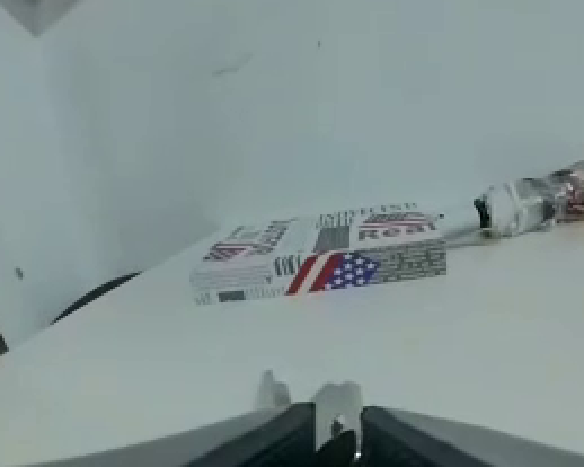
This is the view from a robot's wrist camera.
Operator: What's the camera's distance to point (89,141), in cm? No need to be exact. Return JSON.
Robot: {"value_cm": 76}
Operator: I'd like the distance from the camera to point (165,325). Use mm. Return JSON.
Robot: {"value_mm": 321}
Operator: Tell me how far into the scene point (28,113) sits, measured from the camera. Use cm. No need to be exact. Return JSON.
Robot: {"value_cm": 76}
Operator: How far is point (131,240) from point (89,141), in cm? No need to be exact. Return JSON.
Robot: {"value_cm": 26}
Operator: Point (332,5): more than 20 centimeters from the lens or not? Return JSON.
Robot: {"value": true}
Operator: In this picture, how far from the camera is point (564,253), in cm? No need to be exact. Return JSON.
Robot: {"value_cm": 28}
